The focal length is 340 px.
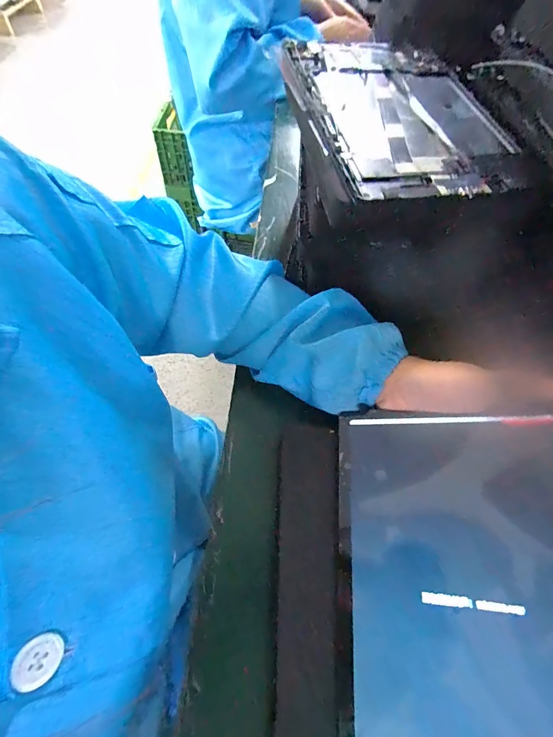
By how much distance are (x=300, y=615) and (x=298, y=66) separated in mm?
436

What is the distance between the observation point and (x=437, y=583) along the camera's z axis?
205 mm

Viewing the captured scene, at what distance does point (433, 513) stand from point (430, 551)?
23 millimetres

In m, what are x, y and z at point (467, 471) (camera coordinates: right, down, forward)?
(0.130, 0.070, 0.229)

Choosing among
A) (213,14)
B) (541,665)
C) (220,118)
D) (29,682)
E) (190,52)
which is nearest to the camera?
(29,682)

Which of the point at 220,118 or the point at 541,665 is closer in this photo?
the point at 541,665

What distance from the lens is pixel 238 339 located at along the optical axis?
28.3 cm

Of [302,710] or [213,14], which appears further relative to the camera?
[213,14]

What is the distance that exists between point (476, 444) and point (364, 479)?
0.267 ft

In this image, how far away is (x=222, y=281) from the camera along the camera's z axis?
285 millimetres

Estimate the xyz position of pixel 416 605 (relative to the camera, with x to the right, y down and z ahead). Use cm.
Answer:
(8.5, 14.4, 20.4)

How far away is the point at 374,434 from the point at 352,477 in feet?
0.122

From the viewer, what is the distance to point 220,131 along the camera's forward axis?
716mm

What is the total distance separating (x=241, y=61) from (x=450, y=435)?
2.074 feet

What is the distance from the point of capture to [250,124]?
694 millimetres

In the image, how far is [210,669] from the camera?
20.8 centimetres

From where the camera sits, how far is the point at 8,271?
0.136 m

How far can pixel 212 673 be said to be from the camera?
20.7 centimetres

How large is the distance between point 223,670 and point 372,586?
0.347 ft

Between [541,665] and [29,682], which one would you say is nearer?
[29,682]

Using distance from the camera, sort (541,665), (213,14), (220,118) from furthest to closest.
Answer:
(220,118) → (213,14) → (541,665)

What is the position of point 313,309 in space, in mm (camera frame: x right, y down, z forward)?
(30, -47, 267)

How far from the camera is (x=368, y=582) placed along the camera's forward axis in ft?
0.708
